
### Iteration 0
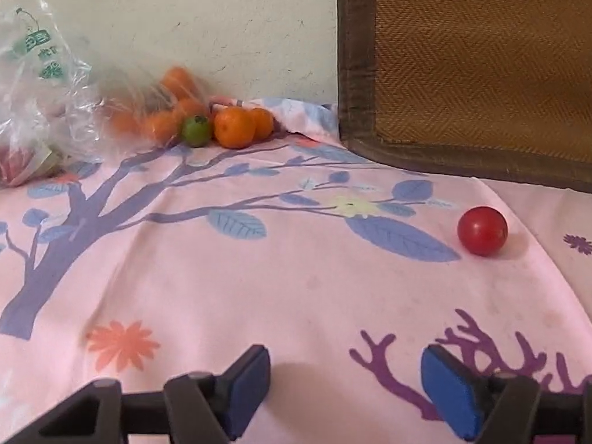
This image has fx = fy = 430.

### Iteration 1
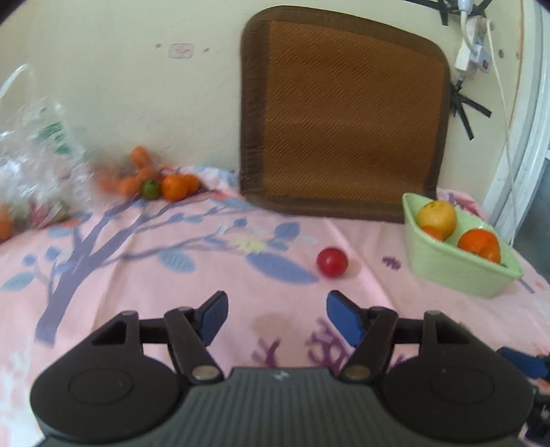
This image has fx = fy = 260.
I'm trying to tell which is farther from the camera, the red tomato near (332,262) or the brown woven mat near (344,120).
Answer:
brown woven mat
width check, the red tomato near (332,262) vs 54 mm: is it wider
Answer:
no
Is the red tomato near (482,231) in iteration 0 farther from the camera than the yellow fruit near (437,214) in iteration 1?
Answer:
no
